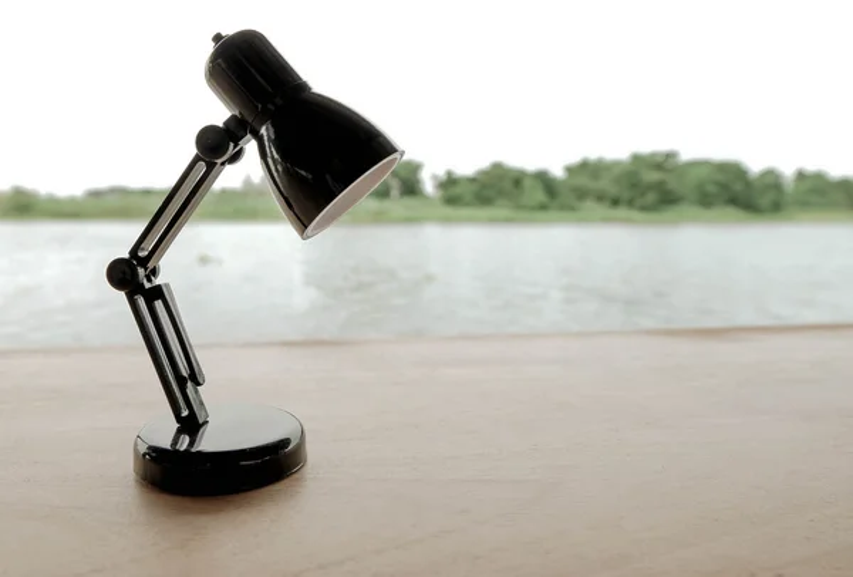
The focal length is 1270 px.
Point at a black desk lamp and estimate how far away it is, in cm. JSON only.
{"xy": [307, 196], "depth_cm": 44.8}
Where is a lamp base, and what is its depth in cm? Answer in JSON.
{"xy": [221, 451], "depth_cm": 47.7}
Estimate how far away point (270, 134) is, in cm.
45.6
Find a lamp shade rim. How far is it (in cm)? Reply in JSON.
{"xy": [353, 195], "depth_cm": 47.4}
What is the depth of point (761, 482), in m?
0.505
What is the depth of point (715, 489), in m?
0.497
